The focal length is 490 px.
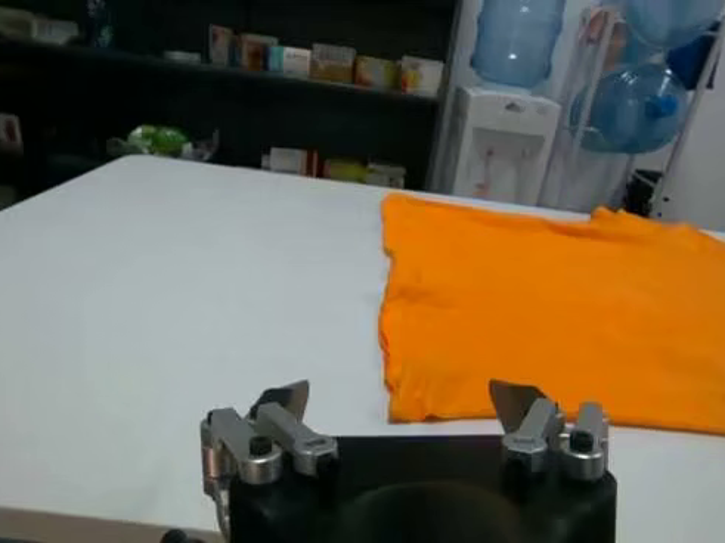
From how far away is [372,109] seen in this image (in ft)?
6.100

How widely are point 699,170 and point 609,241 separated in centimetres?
166.9

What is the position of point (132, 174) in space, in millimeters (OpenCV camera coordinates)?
(-323, -136, 693)

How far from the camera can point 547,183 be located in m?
1.978

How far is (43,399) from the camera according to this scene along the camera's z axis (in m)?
0.295

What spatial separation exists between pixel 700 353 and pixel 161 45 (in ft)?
6.548

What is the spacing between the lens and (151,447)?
0.270 metres

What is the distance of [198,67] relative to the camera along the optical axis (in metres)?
1.632

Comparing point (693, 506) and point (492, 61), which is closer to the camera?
point (693, 506)

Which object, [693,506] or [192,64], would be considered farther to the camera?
[192,64]

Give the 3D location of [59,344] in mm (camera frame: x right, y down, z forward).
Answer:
(-210, 51, 343)

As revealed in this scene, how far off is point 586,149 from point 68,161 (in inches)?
76.64

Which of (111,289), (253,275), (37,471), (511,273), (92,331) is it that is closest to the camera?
(37,471)

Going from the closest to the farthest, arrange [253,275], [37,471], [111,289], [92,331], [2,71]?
1. [37,471]
2. [92,331]
3. [111,289]
4. [253,275]
5. [2,71]

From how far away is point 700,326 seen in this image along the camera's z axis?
1.468 ft

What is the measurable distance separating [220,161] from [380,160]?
641 mm

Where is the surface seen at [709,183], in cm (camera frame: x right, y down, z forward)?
(143.2, -36.2, 192.6)

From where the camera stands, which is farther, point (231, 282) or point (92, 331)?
point (231, 282)

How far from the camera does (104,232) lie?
0.514 m

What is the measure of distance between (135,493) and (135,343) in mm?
134

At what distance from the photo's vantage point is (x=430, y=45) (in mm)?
1781

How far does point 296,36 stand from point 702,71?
136.5 centimetres

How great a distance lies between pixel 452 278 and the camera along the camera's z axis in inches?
19.31
